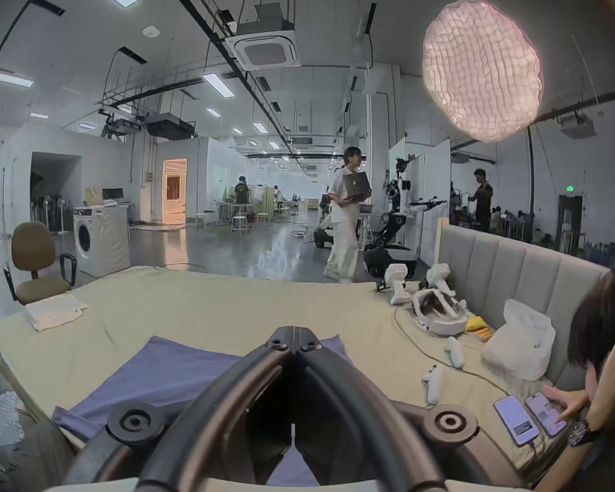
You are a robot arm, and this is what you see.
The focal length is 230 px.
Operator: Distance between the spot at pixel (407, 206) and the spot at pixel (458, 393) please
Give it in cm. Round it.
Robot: 248 cm.
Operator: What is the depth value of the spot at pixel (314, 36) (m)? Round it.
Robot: 4.00 m.
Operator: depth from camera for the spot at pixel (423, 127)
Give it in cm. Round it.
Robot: 596 cm.
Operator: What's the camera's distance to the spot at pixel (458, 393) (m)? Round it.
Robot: 0.43 m.
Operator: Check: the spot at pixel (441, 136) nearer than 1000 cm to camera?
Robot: Yep.
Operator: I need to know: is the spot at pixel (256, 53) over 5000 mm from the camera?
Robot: Nope.
